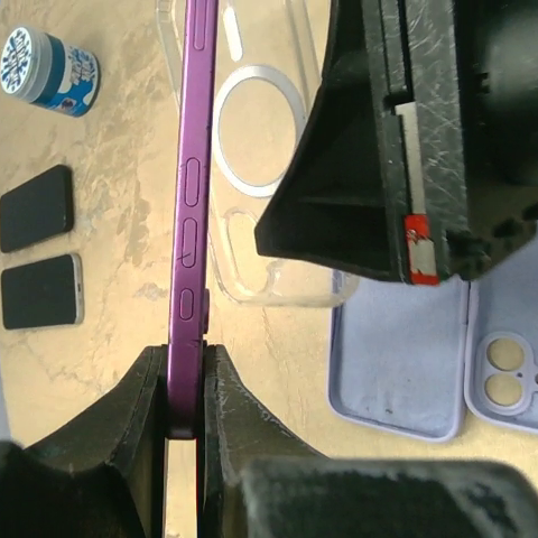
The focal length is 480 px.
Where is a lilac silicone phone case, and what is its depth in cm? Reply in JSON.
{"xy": [188, 266], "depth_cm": 12.9}
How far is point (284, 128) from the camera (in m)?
0.325
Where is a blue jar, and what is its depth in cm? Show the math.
Location: (47, 67)
Edge pixels: (1, 55), (96, 87)
Size in pixels = sqrt((96 - 1)**2 + (87 - 55)**2) = 100 px
True size ~ 8.9 cm
Distance = focal length * true size / size in pixels = 480 * 8.9 / 100 = 42.7 cm
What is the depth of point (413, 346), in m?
0.265
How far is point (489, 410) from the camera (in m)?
0.240
